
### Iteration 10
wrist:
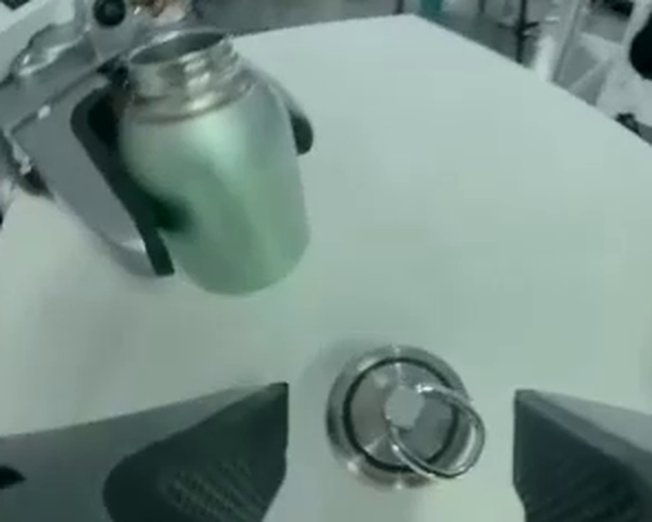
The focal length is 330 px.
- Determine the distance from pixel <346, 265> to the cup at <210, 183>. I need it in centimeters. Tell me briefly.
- Straight line: 9.7 centimeters.
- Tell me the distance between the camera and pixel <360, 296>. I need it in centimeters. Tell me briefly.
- Roughly 17.8 centimeters from the viewpoint.
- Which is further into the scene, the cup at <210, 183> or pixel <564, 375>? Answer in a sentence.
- I'd go with pixel <564, 375>.
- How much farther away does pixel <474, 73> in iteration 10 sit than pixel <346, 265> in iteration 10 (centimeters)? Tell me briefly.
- Roughly 14.3 centimeters farther from the camera.

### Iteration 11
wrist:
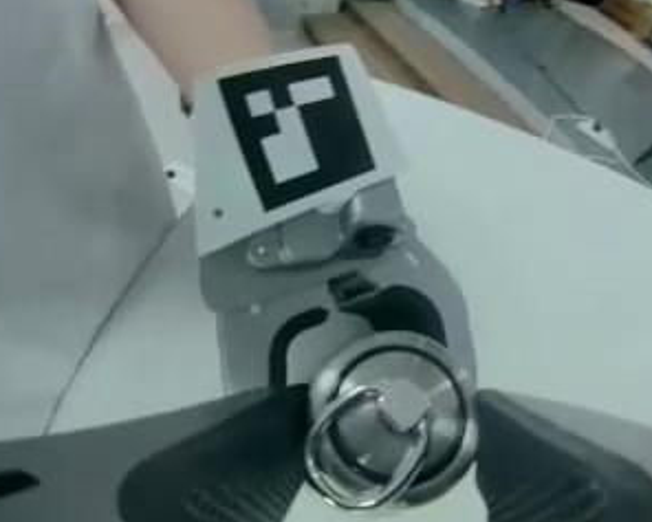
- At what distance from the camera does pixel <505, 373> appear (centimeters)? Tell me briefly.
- Close to 22.7 centimeters.
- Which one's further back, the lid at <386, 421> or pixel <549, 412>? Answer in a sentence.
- The lid at <386, 421> is the more distant one.
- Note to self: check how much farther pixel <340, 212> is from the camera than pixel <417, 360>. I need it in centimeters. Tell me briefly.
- By about 3.6 centimeters.
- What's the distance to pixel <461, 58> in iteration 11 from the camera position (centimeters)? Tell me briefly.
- 151.1 centimeters from the camera.
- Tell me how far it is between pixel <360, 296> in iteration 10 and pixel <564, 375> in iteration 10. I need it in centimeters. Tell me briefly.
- Around 11.6 centimeters.
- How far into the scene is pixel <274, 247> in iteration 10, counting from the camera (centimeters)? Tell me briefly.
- Close to 15.1 centimeters.
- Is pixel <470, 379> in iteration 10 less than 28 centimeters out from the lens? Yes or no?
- Yes.
